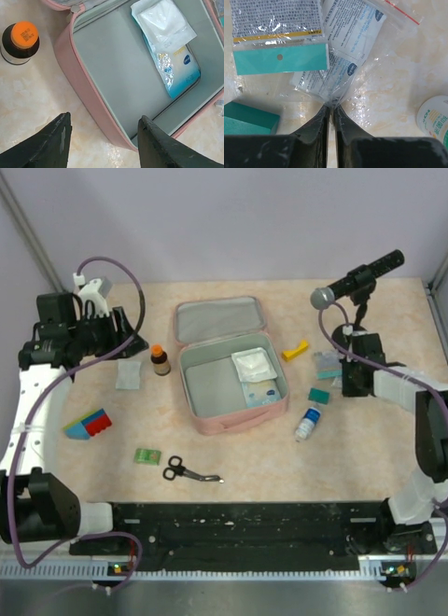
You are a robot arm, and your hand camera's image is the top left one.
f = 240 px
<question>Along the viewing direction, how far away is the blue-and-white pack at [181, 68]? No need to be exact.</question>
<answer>Depth: 18 in.</answer>
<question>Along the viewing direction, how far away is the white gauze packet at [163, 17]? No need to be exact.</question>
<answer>Depth: 17 in.</answer>
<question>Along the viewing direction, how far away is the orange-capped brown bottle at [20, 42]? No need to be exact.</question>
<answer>Depth: 10 in.</answer>
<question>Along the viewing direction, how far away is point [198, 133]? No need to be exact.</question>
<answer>Depth: 20 in.</answer>
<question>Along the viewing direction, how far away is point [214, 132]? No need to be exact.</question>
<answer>Depth: 21 in.</answer>
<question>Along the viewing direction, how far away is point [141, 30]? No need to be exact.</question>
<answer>Depth: 17 in.</answer>
